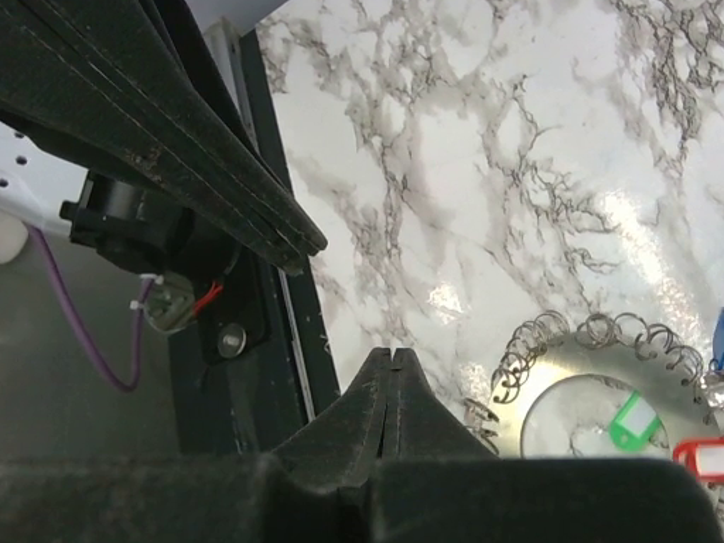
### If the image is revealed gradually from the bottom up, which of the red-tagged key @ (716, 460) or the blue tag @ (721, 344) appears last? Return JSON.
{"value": "the blue tag"}

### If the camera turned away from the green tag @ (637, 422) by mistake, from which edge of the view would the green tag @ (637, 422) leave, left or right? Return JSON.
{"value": "right"}

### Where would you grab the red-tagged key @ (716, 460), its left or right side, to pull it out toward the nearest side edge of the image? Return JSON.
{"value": "right"}

